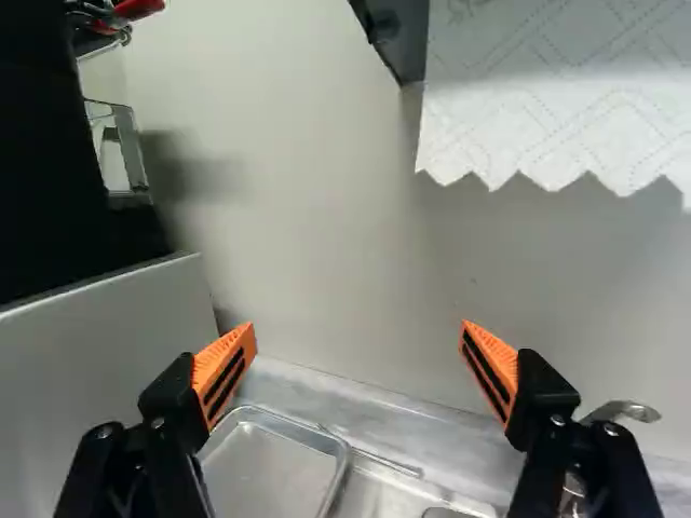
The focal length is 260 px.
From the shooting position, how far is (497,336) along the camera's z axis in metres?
0.33

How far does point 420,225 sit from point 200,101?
37.9 centimetres

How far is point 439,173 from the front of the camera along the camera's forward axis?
117 millimetres

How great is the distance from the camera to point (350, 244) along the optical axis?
36.5 centimetres

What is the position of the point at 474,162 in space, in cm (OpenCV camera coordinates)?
(5.3, -4.7, 11.3)

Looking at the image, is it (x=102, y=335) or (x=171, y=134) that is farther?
(x=171, y=134)

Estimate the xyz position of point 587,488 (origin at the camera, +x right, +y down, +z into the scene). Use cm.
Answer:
(9.3, 8.7, 9.7)

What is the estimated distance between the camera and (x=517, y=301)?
12.04 inches

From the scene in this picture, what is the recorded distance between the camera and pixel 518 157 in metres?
0.11

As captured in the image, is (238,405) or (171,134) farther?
(238,405)

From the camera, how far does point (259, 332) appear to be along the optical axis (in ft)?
1.61

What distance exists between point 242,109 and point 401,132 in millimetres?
234

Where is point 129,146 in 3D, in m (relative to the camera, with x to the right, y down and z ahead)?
(-0.289, -0.157, 0.324)

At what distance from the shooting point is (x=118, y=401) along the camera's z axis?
0.994 ft

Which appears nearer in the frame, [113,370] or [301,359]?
[113,370]

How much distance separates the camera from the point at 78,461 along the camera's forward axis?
88 mm

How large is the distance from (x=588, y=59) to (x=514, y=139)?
0.135ft

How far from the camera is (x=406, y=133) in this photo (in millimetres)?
296

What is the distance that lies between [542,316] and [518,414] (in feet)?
0.79

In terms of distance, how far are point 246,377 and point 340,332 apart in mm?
228

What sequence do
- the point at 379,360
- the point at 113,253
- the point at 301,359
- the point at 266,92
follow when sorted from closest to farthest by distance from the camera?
1. the point at 113,253
2. the point at 266,92
3. the point at 379,360
4. the point at 301,359

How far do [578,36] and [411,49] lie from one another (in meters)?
0.14

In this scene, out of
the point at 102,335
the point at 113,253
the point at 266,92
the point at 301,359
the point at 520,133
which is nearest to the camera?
the point at 520,133
